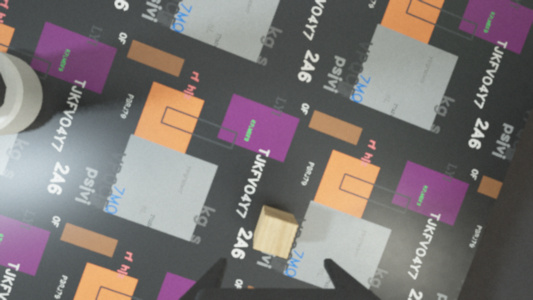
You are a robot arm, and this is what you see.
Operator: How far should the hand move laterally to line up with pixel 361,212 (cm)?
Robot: 10.6 cm to the right
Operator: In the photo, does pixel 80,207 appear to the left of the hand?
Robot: yes
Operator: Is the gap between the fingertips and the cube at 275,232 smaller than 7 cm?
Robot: yes
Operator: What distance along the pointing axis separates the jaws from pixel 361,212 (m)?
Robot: ~0.094 m
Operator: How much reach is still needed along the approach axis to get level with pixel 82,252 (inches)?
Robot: ~3.5 in
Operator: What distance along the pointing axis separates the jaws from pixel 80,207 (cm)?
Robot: ~8.7 cm
